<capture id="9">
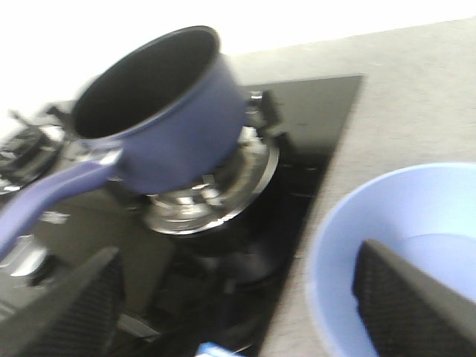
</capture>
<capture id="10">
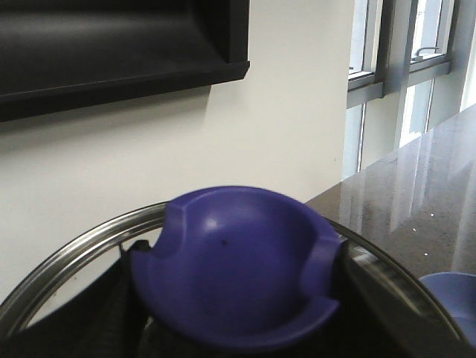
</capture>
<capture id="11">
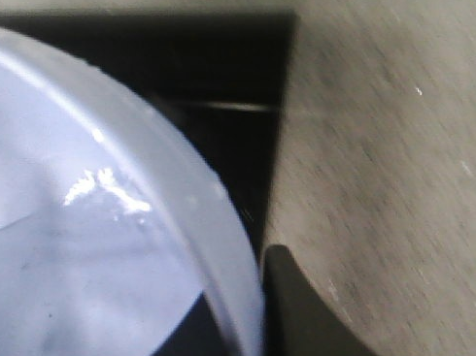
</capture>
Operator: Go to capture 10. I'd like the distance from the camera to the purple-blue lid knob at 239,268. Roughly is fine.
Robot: Around 11 centimeters
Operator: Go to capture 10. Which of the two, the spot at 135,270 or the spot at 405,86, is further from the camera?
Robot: The spot at 405,86
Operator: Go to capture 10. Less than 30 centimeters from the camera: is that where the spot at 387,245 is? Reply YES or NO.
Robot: NO
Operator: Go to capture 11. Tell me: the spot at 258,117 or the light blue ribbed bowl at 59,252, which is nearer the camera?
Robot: The light blue ribbed bowl at 59,252
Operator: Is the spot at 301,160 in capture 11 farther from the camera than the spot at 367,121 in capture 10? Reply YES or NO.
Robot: NO
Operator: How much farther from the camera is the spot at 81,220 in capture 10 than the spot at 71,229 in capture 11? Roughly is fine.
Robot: 29 centimeters
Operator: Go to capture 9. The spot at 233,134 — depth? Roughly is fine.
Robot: Around 34 centimeters
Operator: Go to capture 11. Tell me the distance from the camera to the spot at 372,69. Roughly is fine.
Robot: Around 34 centimeters
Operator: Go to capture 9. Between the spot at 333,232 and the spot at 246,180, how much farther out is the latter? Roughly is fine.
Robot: Around 12 centimeters
